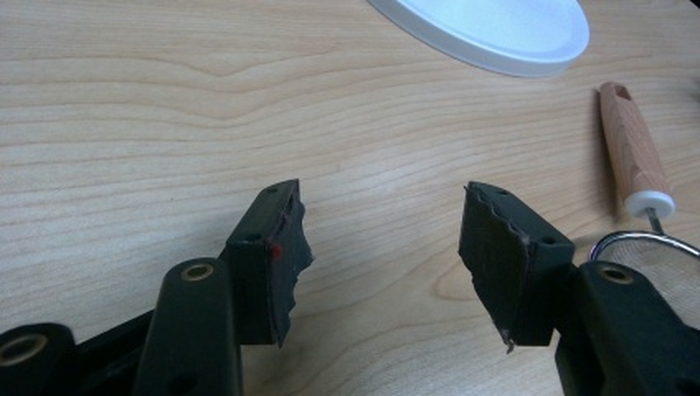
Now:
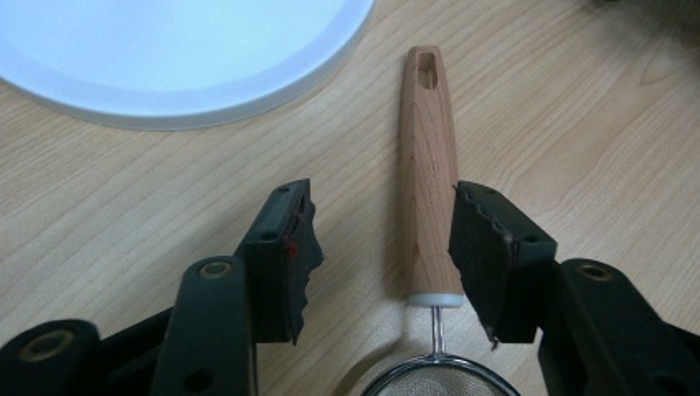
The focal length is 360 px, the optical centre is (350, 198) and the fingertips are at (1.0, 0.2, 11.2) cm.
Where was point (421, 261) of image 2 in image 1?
[642, 174]
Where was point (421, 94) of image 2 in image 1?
[623, 100]
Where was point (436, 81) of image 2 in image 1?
[630, 99]
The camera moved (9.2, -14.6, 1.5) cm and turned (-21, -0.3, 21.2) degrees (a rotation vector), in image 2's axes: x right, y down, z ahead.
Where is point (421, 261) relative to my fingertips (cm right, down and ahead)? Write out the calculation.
Match in image 1: (642, 174)
Lens distortion: small
Without the rotation = (642, 174) rotated by (21, 0.3, -21.2) degrees = (633, -95)
Parallax in y = -95 − 261 = -356 px
Pixels from centre = -95 − 198 = -293 px
Depth = (focal length × move down − pixels from centre × move ahead) ÷ parallax = (360 × (-14.6) − (-293) × 1.5) ÷ (-356) = (-5256 − (-439.5)) ÷ (-356) = -4816.5 ÷ (-356) = 13.5 cm
Right of the camera = (x − centre x) × depth ÷ focal length = (421 − 350) × 13.5 ÷ 360 = 2.7 cm
Down from the camera = (y − centre y) × depth ÷ focal length = (261 − 198) × 13.5 ÷ 360 = 2.4 cm
Offset = (right, down, depth) − fingertips = (2.7, 2.4, 13.5) − (1.0, 0.2, 11.2) = (1.7, 2.2, 2.3) cm
Would closing now pinch that exact spot? no
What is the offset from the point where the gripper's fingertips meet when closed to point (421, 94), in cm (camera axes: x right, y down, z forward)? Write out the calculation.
Match in image 1: (623, 100)
Lens distortion: small
Without the rotation = (623, 100) rotated by (21, 0.3, -21.2) degrees = (602, -194)
Parallax in y = -194 − 94 = -288 px
Pixels from centre = -194 − 198 = -392 px
Depth = (focal length × move down − pixels from centre × move ahead) ÷ parallax = (360 × (-14.6) − (-392) × 1.5) ÷ (-288) = (-5256 − (-588)) ÷ (-288) = -4668 ÷ (-288) = 16.2 cm
Right of the camera = (x − centre x) × depth ÷ focal length = (421 − 350) × 16.2 ÷ 360 = 3.2 cm
Down from the camera = (y − centre y) × depth ÷ focal length = (94 − 198) × 16.2 ÷ 360 = -4.7 cm
Offset = (right, down, depth) − fingertips = (3.2, -4.7, 16.2) − (1.0, 0.2, 11.2) = (2.2, -4.9, 5.0) cm
Would closing now pinch that exact spot? no
